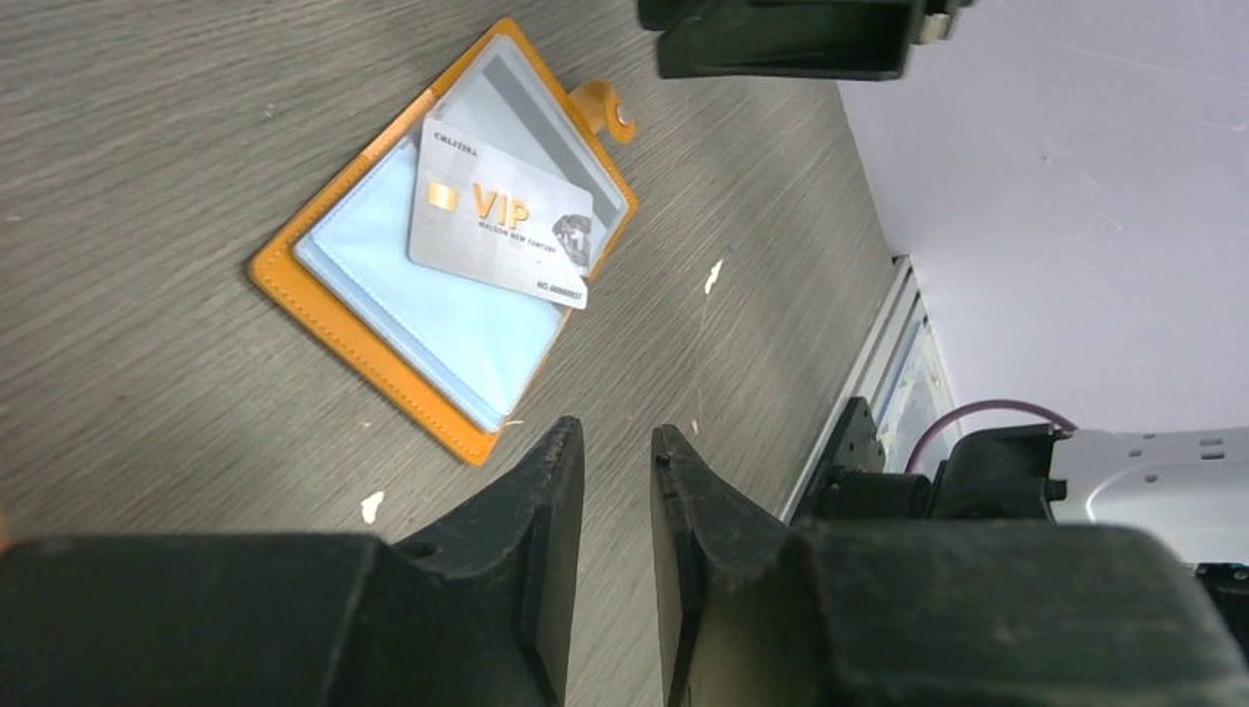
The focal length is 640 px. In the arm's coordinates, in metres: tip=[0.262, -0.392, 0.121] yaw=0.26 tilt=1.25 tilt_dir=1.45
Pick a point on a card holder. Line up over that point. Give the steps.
Card holder: at (457, 396)
Where the gripper would land: (391, 451)
Error right in the picture ≈ 0.018 m
Error up in the picture ≈ 0.020 m
Picture right, in the arm's axes = (cos(yaw), sin(yaw)) = (cos(0.26), sin(0.26)) = (0.966, 0.257)
Picture up, in the arm's axes = (-sin(yaw), cos(yaw)) = (-0.257, 0.966)
Move = error right * picture right + error up * picture up = 0.018 * (0.966, 0.257) + 0.020 * (-0.257, 0.966) = (0.012, 0.024) m
Target = tip + move = (0.262, -0.392) + (0.012, 0.024) = (0.274, -0.368) m
Length of the move = sqrt(0.012^2 + 0.024^2) = 0.027 m
Lined up before the move (within 0.02 m)? 0.027 >= 0.02, so no
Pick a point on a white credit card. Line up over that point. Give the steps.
White credit card: at (501, 214)
Where the gripper would land: (391, 451)
Error right in the picture ≈ 0.029 m
Error up in the picture ≈ 0.093 m
Picture right, in the arm's axes = (cos(yaw), sin(yaw)) = (cos(0.26), sin(0.26)) = (0.966, 0.257)
Picture up, in the arm's axes = (-sin(yaw), cos(yaw)) = (-0.257, 0.966)
Move = error right * picture right + error up * picture up = 0.029 * (0.966, 0.257) + 0.093 * (-0.257, 0.966) = (0.004, 0.097) m
Target = tip + move = (0.262, -0.392) + (0.004, 0.097) = (0.266, -0.295) m
Length of the move = sqrt(0.004^2 + 0.097^2) = 0.097 m
Lined up before the move (within 0.02 m)? 0.097 >= 0.02, so no
